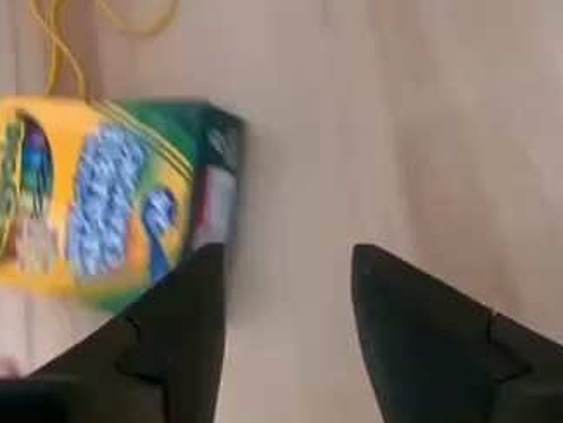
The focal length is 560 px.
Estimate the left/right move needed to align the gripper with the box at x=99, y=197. 5.5 centimetres left
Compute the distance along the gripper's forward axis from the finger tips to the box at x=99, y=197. approx. 6.8 centimetres
